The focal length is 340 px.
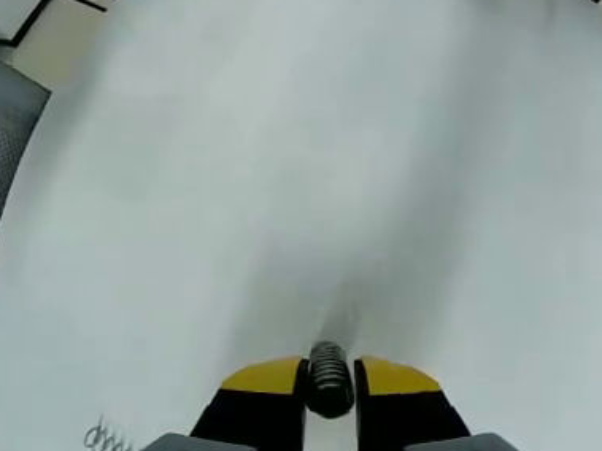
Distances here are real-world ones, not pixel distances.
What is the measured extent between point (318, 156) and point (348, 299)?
0.072m

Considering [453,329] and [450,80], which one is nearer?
[453,329]

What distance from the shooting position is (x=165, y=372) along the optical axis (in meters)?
0.154

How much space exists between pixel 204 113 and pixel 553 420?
0.909 feet

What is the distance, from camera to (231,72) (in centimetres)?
17.8

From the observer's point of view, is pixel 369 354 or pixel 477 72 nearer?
pixel 369 354

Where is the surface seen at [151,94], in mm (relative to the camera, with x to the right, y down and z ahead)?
(-92, -79, 180)

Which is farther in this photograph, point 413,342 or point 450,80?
point 450,80

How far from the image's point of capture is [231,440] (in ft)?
0.211

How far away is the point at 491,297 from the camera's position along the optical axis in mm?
151

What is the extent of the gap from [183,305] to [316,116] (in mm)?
119

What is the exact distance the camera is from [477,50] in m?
0.174

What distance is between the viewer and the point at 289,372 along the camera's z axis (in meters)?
0.100

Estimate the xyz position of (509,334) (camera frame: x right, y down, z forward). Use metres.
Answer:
(0.109, 0.059, 0.147)

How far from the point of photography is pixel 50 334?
0.160 meters

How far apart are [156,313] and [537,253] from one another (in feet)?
0.680

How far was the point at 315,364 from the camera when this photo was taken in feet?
0.401
